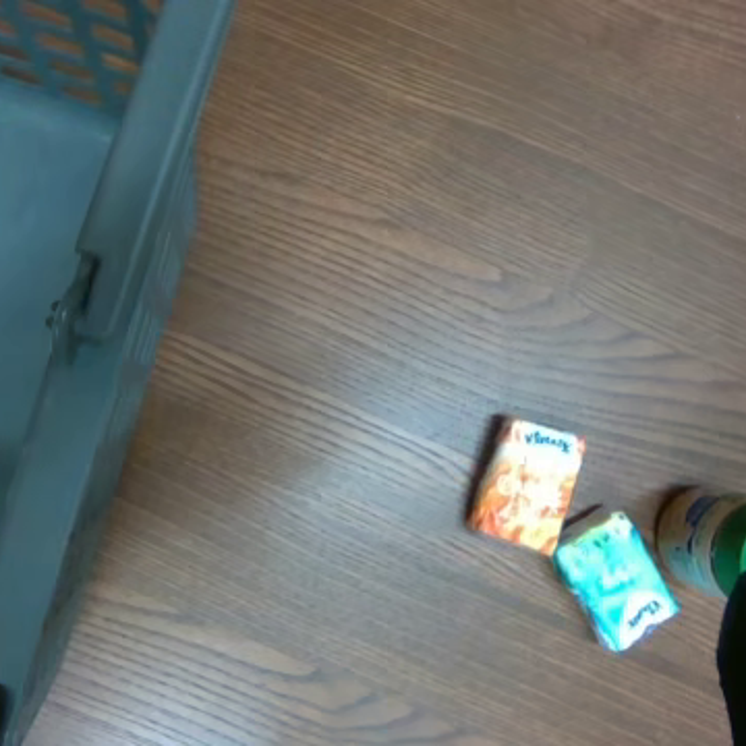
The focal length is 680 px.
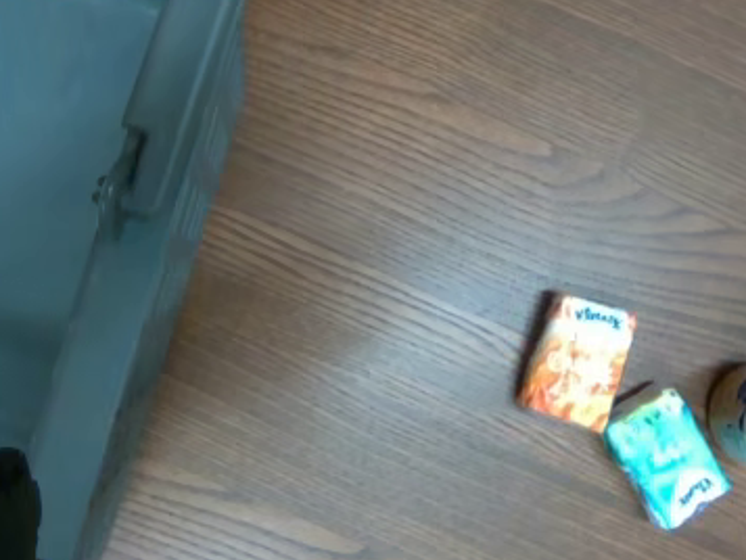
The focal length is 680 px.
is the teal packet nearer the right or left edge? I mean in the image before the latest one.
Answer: Right.
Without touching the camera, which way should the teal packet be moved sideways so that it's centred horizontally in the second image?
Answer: Left.
